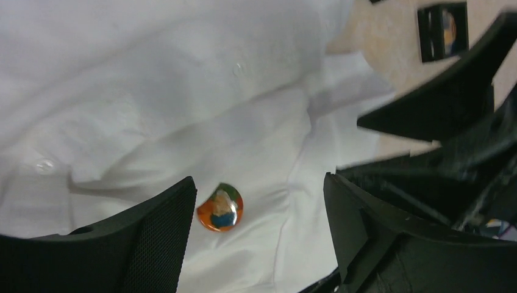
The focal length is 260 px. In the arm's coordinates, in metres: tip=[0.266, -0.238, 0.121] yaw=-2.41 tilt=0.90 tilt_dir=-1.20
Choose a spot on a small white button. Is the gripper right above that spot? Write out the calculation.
Small white button: at (44, 167)
Spot straight below the gripper: (216, 162)
Gap right in the picture ≈ -0.122 m
Gap up in the picture ≈ 0.005 m
Picture right, in the arm's axes = (cos(yaw), sin(yaw)) = (cos(-2.41), sin(-2.41)) = (-0.744, -0.668)
Picture up, in the arm's axes = (-sin(yaw), cos(yaw)) = (0.668, -0.744)
Move = gap right × picture right + gap up × picture up = -0.122 × (-0.744, -0.668) + 0.005 × (0.668, -0.744) = (0.094, 0.078) m
Goal = tip + move = (0.266, -0.238) + (0.094, 0.078) = (0.360, -0.160) m
Distance to move = √(0.094² + 0.078²) = 0.122 m
Lined up (within 0.02 m)? 0.122 ≥ 0.02, so no
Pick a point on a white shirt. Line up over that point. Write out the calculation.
White shirt: at (124, 82)
Spot straight below the gripper: (216, 162)
Gap right in the picture ≈ -0.074 m
Gap up in the picture ≈ 0.064 m
Picture right, in the arm's axes = (cos(yaw), sin(yaw)) = (cos(-2.41), sin(-2.41)) = (-0.744, -0.668)
Picture up, in the arm's axes = (-sin(yaw), cos(yaw)) = (0.668, -0.744)
Move = gap right × picture right + gap up × picture up = -0.074 × (-0.744, -0.668) + 0.064 × (0.668, -0.744) = (0.098, 0.002) m
Goal = tip + move = (0.266, -0.238) + (0.098, 0.002) = (0.364, -0.236) m
Distance to move = √(0.098² + 0.002²) = 0.098 m
Lined up before moving (within 0.02 m)? 0.098 ≥ 0.02, so no
